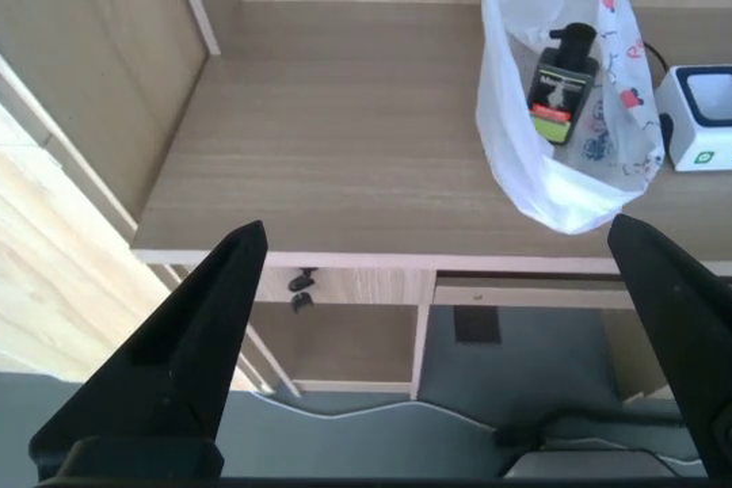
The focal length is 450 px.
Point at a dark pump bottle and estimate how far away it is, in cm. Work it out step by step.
Location: (561, 87)
Edges: (536, 72), (589, 90)
Size in pixels = sqrt((589 - 536)**2 + (90 - 72)**2) = 56 px
Real size ~ 5.8 cm
Depth = focal length * real size / size in pixels = 450 * 5.8 / 56 = 46.6 cm
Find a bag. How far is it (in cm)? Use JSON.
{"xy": [571, 183], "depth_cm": 39.0}
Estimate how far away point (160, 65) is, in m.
0.520
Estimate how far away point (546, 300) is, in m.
0.563
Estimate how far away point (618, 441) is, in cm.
102.2
